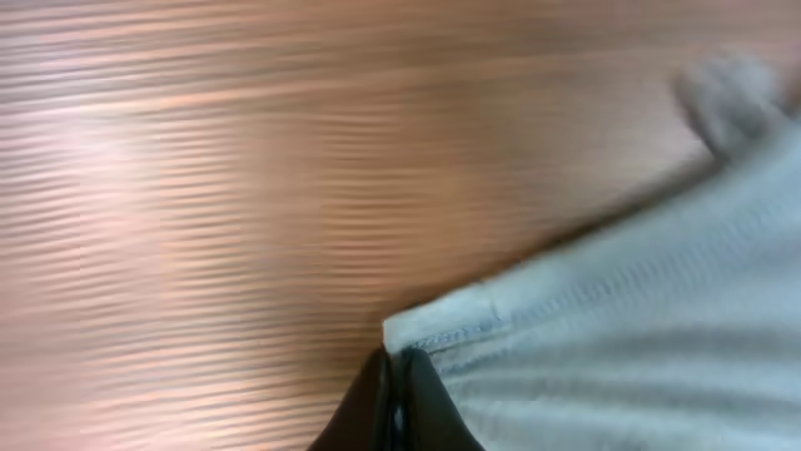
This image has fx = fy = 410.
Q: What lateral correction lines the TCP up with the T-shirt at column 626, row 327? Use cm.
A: right: 5.7 cm
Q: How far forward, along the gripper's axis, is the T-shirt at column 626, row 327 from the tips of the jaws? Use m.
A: 0.008 m
